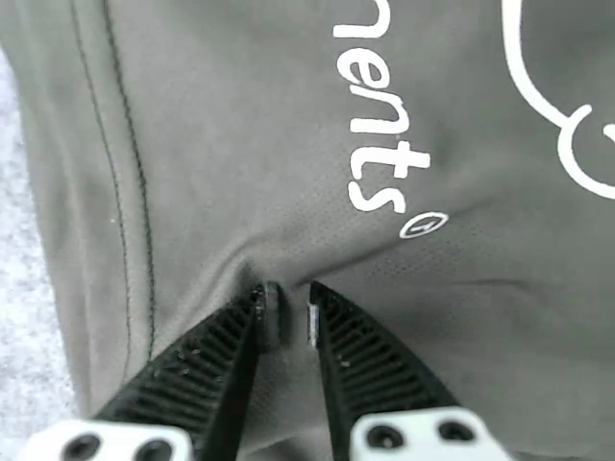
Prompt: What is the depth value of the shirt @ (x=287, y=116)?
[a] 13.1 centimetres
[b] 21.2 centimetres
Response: a

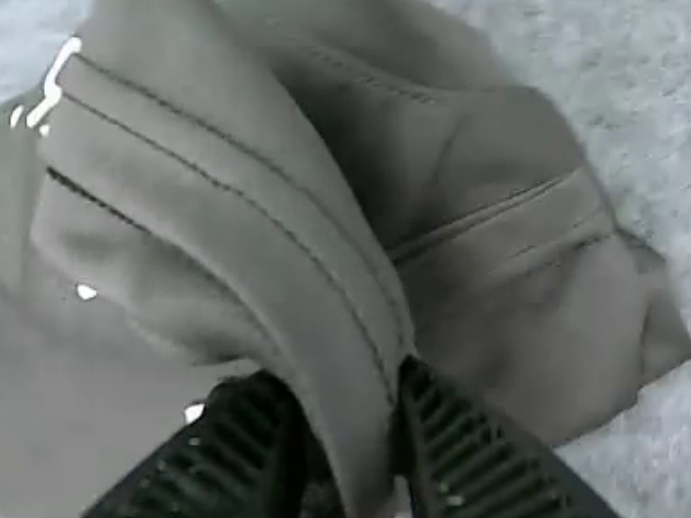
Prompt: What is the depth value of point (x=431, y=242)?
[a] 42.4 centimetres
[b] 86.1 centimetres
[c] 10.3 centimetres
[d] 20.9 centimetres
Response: d

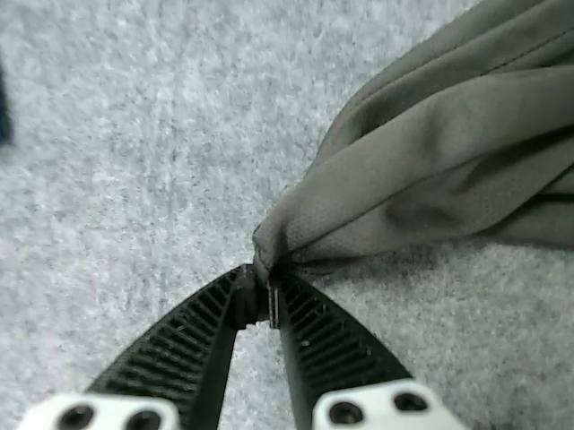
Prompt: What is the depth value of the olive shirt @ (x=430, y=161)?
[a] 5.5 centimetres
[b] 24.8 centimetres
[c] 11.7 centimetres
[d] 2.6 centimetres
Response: c

